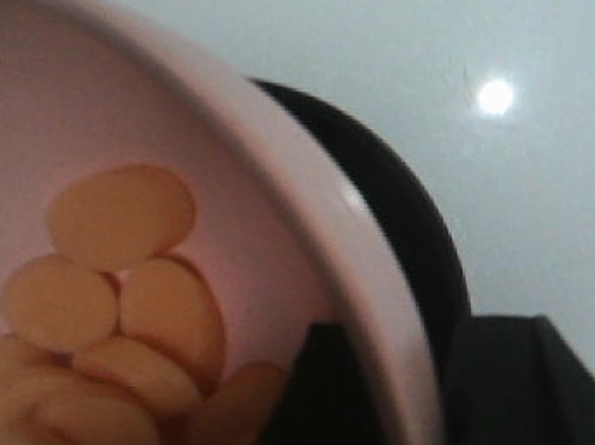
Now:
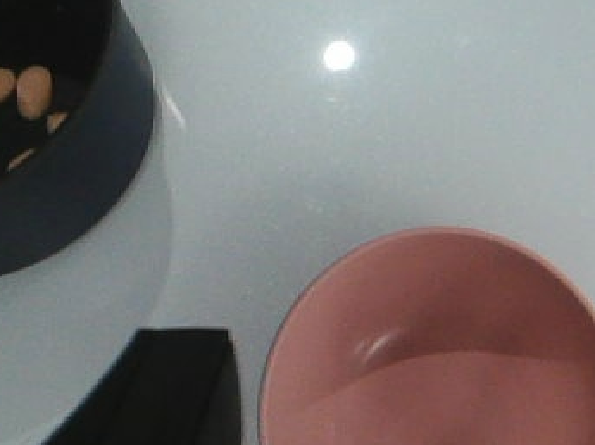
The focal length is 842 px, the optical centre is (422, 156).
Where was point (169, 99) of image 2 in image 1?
hidden
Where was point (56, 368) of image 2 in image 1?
out of view
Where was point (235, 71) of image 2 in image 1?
hidden
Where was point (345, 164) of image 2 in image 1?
out of view
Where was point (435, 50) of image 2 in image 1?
out of view
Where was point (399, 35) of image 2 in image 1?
out of view
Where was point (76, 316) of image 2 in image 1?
out of view
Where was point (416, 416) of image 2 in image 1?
out of view
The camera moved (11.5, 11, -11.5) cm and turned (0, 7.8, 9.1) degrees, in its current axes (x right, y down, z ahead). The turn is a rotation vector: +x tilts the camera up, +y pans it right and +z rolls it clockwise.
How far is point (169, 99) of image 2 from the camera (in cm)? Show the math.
Match in image 1: hidden, so can't triangulate
Depth ≈ 42.7 cm
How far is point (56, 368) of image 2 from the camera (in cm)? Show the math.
Match in image 1: out of view, so can't triangulate
Depth ≈ 37.1 cm
